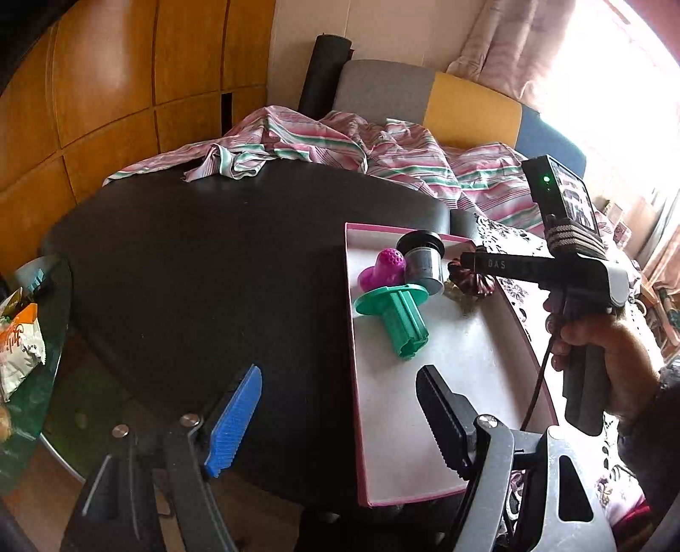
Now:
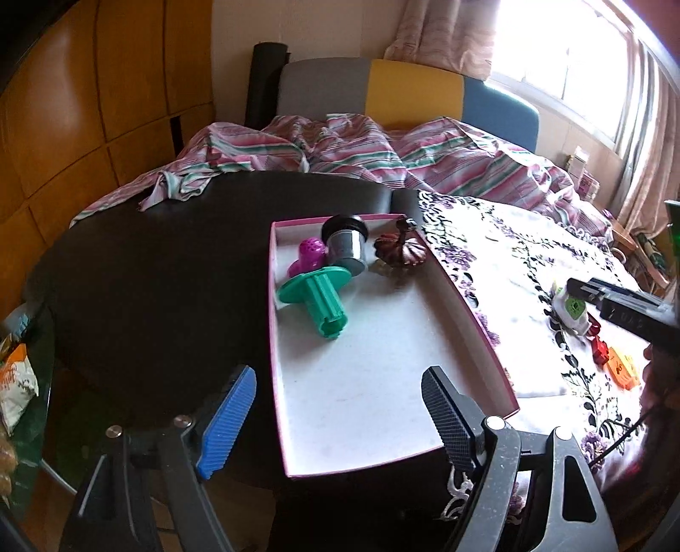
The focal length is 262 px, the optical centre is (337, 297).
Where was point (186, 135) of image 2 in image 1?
[236, 114]
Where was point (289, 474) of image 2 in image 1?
[367, 502]
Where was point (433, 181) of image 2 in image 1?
[485, 206]
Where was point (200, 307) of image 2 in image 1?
[256, 301]
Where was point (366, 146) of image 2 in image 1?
[425, 158]
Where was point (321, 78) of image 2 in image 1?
[383, 81]
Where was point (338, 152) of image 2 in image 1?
[397, 160]
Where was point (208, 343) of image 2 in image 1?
[266, 345]
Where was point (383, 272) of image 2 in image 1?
[453, 296]
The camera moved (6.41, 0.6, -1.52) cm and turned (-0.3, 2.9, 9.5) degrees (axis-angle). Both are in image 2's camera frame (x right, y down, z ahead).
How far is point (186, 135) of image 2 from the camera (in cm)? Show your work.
Match in image 1: (236, 114)
Lens distortion: too large to triangulate
Depth ~ 95.3 cm
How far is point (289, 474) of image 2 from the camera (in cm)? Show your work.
Match in image 1: (367, 502)
Lens distortion: too large to triangulate
Depth ~ 13.6 cm
